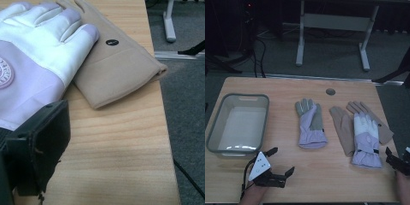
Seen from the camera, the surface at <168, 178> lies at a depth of 4.6 inches.
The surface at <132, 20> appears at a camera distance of 10.7 inches.
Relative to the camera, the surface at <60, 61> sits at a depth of 6.1 inches.
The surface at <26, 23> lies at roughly 6.9 inches from the camera.
